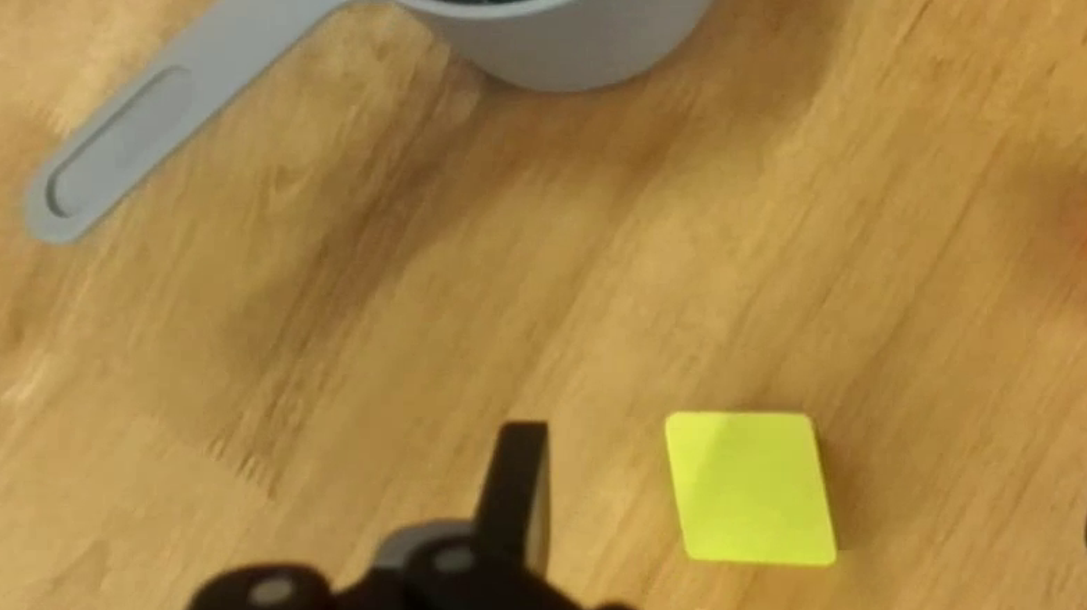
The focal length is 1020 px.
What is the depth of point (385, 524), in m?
0.24
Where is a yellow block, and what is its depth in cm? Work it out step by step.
Location: (752, 500)
Opposite edges: (674, 489), (824, 489)
Size in the image = 824 - 674 = 150 px
Physical size ≈ 2.8 cm
Distance from the camera = focal length × physical size / size in the image = 1020 × 2.8 / 150 = 19.0 cm
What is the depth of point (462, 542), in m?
0.12
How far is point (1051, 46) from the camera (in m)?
0.23
